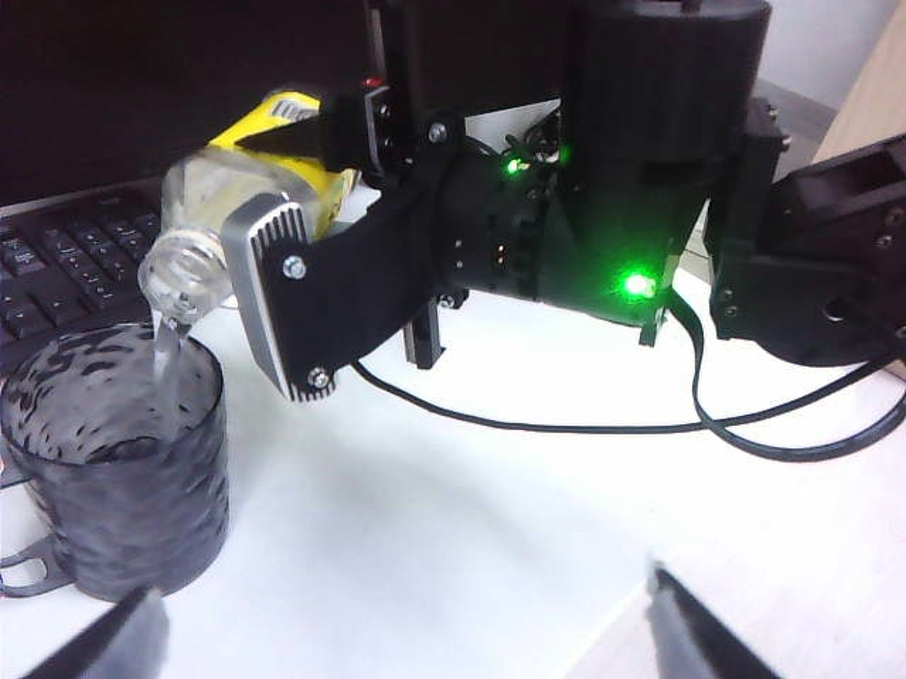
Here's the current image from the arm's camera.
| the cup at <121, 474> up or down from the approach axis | Down. |
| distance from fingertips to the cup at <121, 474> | 17 centimetres. |
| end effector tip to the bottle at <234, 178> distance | 20 centimetres. |
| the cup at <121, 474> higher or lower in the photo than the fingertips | Higher. |
